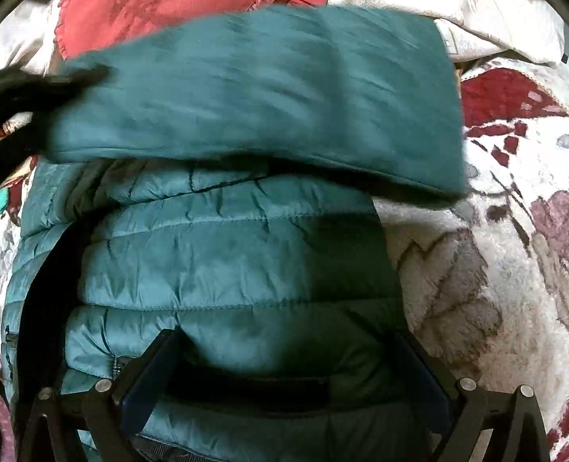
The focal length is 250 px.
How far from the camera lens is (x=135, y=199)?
15.4cm

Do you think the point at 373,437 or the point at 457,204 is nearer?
the point at 373,437

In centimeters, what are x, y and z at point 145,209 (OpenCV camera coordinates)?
(-9.4, -1.7, 14.8)

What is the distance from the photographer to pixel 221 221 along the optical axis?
0.128 meters

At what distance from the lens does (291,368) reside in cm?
8.7

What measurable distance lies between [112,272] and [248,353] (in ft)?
0.321

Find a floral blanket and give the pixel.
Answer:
[519,258]

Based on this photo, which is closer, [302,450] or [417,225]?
[302,450]

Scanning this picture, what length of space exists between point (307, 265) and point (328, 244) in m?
0.015

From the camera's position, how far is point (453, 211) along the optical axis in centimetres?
14.1

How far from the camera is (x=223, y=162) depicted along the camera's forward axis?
0.147 m

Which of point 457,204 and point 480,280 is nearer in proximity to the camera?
point 480,280

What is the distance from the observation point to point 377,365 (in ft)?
0.281

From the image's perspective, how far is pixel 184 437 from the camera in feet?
0.231

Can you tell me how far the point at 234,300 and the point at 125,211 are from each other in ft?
0.383

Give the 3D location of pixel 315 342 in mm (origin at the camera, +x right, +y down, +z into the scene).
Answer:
(12, 43, 89)

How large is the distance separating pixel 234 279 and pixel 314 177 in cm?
7.3

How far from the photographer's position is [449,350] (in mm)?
95
